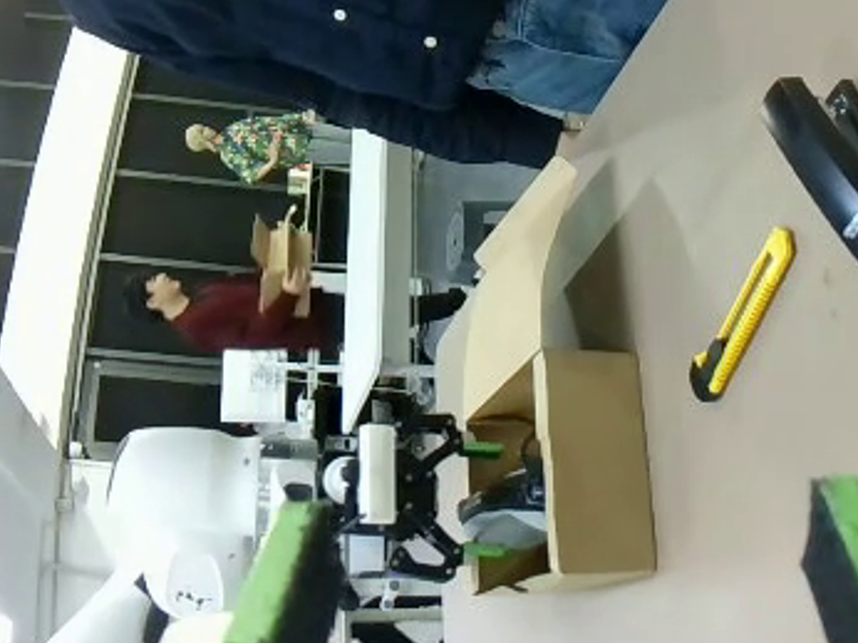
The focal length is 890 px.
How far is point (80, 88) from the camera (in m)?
6.708
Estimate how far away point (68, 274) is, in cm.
608.5
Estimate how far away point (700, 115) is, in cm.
66.8
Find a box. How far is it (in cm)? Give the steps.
Position in the image: (574, 400)
Opposite edges: (551, 350), (565, 588)
Span in pixels = √((565 - 551)² + (588 - 350)²) = 238 px
True span ≈ 18.8 cm
Depth = focal length × true span / span in pixels = 890 × 18.8 / 238 = 70.3 cm
